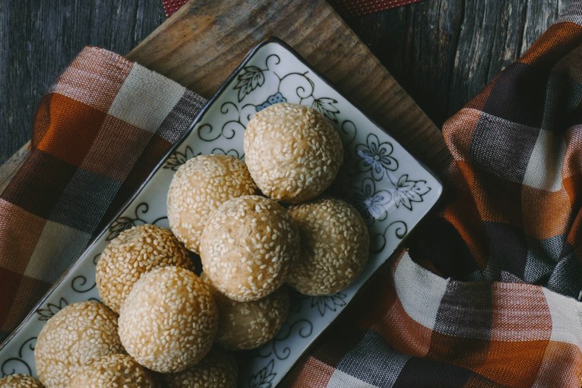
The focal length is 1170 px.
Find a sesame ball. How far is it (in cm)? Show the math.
Position in the image: (248, 247)
Edges: (231, 297), (266, 197)
Size in pixels = √((266 - 231)² + (297 - 197)²) = 106 px
True size ≈ 4.2 cm
Distance from the camera = focal length · true size / size in pixels = 1170 · 4.2 / 106 = 46.4 cm
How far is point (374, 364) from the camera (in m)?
0.515
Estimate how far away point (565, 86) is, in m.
0.531
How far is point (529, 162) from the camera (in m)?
0.525
